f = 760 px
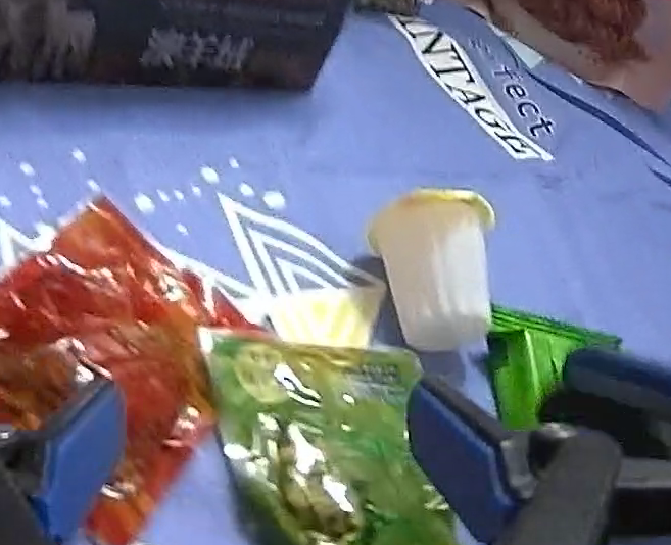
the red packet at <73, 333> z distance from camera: 18.4 cm.
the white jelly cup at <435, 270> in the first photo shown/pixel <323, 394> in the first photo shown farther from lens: The white jelly cup at <435, 270> in the first photo shown.
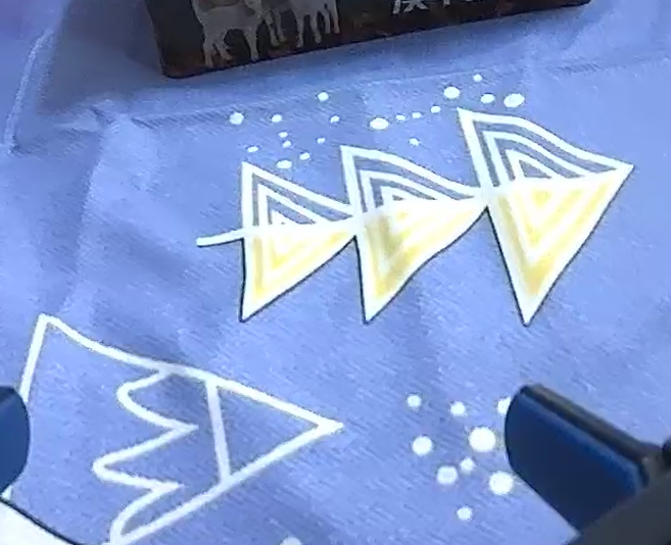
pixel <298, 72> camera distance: 31.0 cm.
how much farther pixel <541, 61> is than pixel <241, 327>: 6.7 cm.
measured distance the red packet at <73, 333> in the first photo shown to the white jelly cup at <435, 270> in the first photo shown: 11.8 cm.
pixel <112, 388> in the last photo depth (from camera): 20.9 cm.
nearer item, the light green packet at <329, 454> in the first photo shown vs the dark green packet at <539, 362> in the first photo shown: The light green packet.
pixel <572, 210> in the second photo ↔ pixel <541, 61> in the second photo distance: 8.1 cm.
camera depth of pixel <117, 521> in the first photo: 16.1 cm.
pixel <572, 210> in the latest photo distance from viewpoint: 23.6 cm.
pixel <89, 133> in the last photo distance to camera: 28.8 cm.
